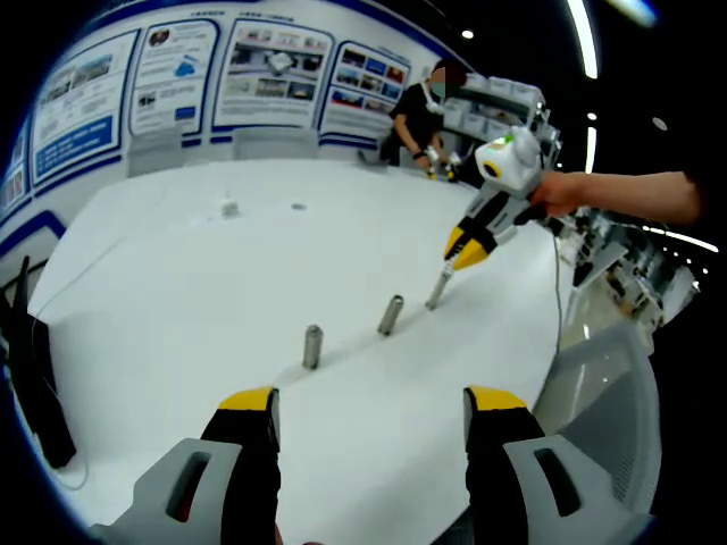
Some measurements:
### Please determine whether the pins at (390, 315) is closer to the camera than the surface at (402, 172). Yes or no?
Yes

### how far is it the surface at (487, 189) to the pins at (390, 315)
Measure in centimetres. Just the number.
22.1

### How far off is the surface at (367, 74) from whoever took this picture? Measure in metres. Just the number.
1.813

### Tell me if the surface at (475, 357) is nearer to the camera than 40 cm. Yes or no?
Yes

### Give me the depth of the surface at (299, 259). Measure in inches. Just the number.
14.8

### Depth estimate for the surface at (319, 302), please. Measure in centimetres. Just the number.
31.1

